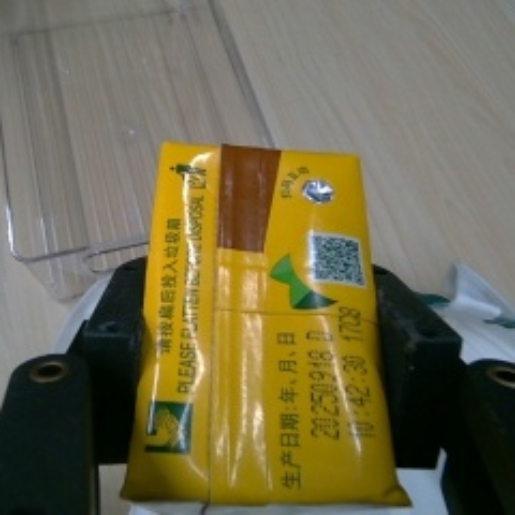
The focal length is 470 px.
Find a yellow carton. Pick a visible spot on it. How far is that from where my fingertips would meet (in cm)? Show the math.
Where the fingertips would meet: pixel (239, 293), depth ≈ 11.2 cm
Yellow carton: pixel (262, 432), depth ≈ 7.0 cm
Ahead = object depth − fingertip depth = 7.0 − 11.2 = -4.2 cm
Right of the fingertips ≈ 0.0 cm
Down from the fingertips ≈ 1.8 cm
Distance = √(ahead² + right² + down²) = √((-4.2)² + 0.0² + 1.8²) = 4.6 cm
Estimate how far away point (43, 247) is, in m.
0.329
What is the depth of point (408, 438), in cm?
7.4
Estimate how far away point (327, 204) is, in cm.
8.5
